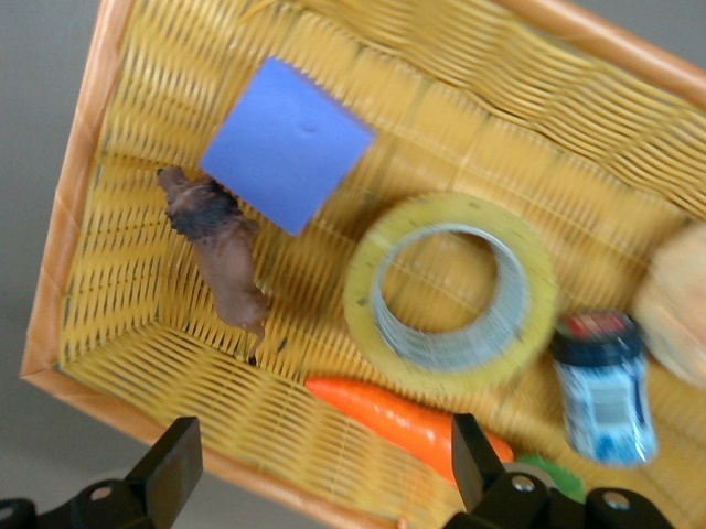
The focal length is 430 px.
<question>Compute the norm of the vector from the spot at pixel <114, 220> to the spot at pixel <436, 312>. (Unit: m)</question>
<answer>Looks like 0.198 m.</answer>
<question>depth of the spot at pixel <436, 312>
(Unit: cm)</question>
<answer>Around 27.7 cm.</answer>
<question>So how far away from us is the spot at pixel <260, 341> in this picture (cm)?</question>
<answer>It's roughly 26.7 cm from the lens.</answer>
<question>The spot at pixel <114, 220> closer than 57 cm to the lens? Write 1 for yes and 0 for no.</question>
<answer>1</answer>
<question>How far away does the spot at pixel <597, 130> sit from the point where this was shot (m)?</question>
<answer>Roughly 0.221 m.</answer>
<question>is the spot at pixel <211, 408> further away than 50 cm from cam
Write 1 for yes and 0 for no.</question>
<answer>0</answer>
